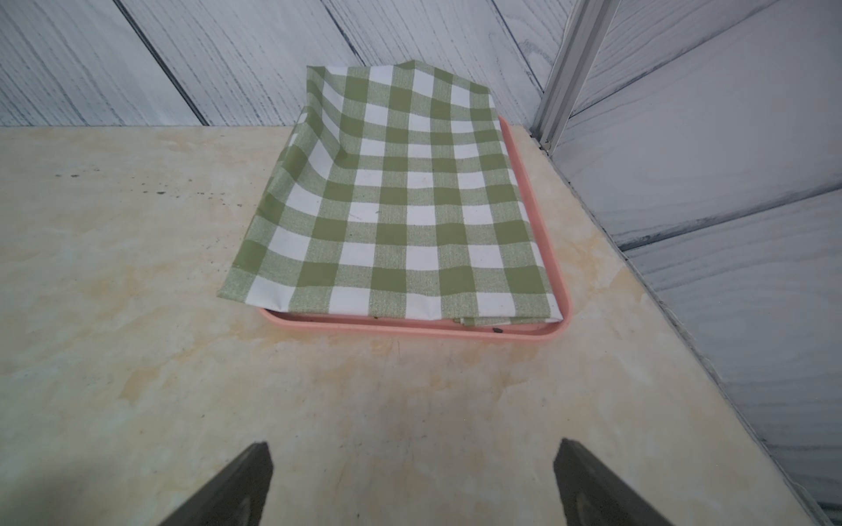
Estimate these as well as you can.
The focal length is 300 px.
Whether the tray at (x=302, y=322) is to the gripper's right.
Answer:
No.
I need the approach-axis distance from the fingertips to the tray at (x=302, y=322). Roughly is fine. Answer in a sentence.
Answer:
Counting only the direction the gripper points, the tray at (x=302, y=322) is ahead of the jaw tips by 9 cm.
